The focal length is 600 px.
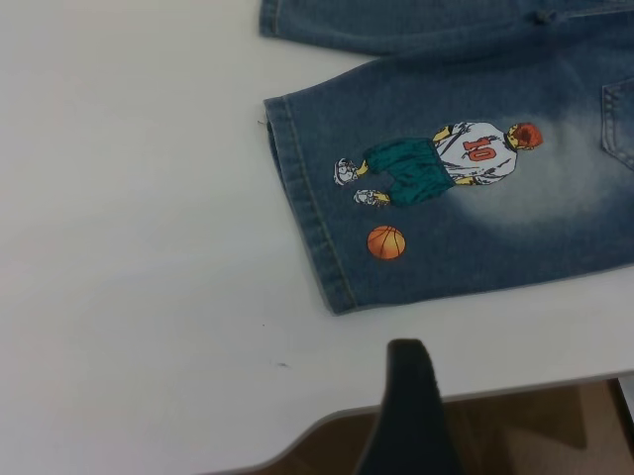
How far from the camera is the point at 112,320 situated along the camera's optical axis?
15.83 inches

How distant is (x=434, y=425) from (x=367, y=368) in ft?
0.97

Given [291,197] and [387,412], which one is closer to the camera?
[387,412]

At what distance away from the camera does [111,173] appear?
0.46 m

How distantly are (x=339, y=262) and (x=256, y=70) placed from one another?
0.20m

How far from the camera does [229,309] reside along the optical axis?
16.01 inches

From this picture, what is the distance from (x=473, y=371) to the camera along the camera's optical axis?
38.5 cm

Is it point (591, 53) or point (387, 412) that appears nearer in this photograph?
point (387, 412)

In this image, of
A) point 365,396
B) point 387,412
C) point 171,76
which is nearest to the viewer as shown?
point 387,412

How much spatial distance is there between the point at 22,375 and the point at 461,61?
387mm

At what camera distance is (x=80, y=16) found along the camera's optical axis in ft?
1.76

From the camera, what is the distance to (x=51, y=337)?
1.295 feet

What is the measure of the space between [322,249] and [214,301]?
0.08 meters

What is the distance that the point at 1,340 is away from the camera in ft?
1.29

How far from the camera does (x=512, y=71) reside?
48.2 cm

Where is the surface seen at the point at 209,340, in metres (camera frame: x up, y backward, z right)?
(-0.063, -0.395, -0.074)

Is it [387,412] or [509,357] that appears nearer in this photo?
[387,412]

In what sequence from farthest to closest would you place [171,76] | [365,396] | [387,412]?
[171,76] → [365,396] → [387,412]

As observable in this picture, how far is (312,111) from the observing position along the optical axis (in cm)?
47.7

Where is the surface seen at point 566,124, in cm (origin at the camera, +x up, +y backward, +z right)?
(9.2, -46.8, 18.5)

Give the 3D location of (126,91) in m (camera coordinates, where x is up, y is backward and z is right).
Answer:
(0.126, -0.504, -0.162)

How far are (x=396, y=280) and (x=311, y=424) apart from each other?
111mm

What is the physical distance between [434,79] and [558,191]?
12.9cm
